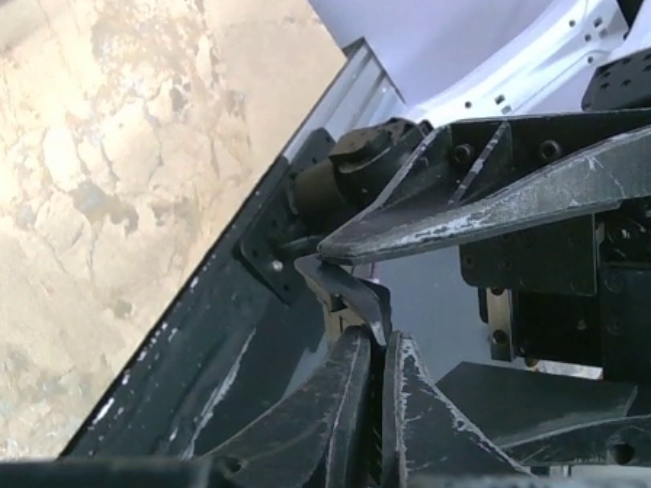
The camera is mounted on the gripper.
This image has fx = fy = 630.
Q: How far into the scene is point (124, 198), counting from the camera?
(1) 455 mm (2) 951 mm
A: 1
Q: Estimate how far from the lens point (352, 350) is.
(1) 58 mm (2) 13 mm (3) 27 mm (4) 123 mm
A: 4
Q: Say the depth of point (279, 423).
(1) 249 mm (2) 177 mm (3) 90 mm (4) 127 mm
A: 3
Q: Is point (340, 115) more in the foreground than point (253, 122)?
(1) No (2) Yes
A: 1
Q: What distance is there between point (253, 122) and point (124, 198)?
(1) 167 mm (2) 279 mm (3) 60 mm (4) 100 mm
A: 1
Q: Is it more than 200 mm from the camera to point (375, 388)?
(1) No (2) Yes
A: 1
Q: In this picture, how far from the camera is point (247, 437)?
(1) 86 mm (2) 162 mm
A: 1
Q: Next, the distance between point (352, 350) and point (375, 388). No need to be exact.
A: 10 mm
